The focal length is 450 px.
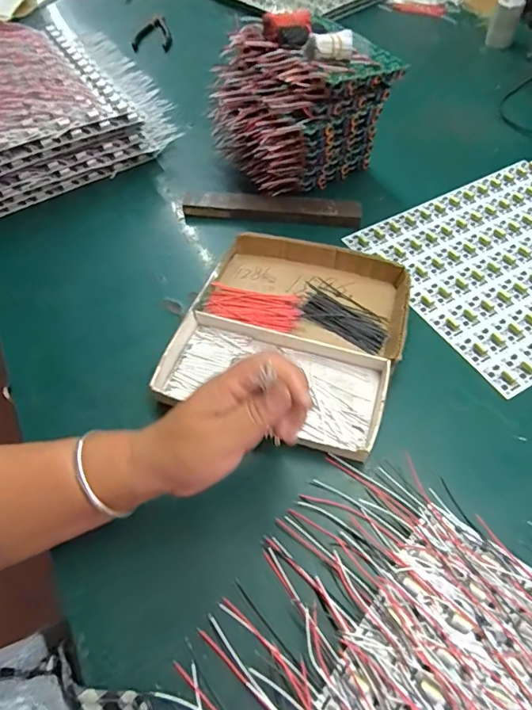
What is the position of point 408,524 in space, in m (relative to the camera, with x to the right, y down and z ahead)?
(0.103, 0.122, 0.329)

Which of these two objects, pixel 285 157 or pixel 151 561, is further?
pixel 285 157

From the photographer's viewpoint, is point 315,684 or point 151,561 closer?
point 315,684

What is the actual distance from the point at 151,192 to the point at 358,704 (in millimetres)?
546

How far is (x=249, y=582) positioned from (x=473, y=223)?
43.8 cm

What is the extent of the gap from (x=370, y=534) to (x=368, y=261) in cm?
25.9

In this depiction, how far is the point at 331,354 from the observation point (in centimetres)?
41.4

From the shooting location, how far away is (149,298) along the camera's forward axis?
46.3 cm

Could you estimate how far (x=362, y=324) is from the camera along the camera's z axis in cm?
42.5

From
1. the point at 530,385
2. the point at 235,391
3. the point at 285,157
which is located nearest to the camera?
the point at 235,391

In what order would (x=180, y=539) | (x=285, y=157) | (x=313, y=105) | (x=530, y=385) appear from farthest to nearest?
(x=285, y=157), (x=313, y=105), (x=530, y=385), (x=180, y=539)

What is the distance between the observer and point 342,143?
510 millimetres

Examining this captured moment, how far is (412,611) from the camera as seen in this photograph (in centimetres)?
29.7

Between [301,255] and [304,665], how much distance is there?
1.153 feet

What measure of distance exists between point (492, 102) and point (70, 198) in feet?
1.991

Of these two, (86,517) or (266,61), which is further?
(266,61)

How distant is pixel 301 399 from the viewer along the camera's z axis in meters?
0.270

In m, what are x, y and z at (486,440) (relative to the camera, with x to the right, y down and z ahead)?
(0.179, 0.069, 0.368)

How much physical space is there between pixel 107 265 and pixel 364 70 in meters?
0.327

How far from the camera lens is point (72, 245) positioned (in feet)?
1.705

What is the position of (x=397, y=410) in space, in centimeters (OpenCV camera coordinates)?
(11.0, 4.7, 38.0)

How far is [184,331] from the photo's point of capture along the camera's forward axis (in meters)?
0.419

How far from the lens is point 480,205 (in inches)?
20.74
